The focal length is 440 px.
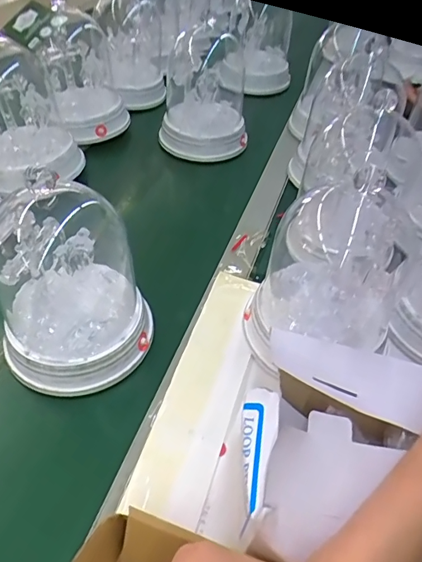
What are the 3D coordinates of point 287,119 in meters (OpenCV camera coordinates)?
(0.142, -0.300, 0.826)

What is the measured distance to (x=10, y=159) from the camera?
625 millimetres

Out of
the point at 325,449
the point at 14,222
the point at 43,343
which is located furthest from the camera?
the point at 43,343

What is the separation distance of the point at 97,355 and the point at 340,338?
0.236 metres

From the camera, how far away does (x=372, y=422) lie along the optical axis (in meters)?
0.353

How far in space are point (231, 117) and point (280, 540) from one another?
65.0 cm

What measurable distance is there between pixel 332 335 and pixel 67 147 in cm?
47.2

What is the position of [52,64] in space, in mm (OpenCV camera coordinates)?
(-257, -350, 720)

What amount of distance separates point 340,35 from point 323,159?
29.3cm

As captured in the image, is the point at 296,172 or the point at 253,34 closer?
the point at 296,172

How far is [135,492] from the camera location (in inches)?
14.28

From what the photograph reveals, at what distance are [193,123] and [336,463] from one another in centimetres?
56.6

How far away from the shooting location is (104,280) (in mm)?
479

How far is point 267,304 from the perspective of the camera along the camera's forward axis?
469mm

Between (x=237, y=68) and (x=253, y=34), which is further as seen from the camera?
(x=253, y=34)

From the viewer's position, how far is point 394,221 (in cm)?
52.6

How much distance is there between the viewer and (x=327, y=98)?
62.5cm

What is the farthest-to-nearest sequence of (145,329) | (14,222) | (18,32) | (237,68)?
(237,68) → (18,32) → (145,329) → (14,222)

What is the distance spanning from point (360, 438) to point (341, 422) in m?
0.021

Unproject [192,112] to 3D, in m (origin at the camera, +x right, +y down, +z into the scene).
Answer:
(-0.030, -0.272, 0.718)

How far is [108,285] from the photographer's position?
18.77 inches

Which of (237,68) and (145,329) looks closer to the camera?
(145,329)

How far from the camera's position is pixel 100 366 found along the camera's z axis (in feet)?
1.401
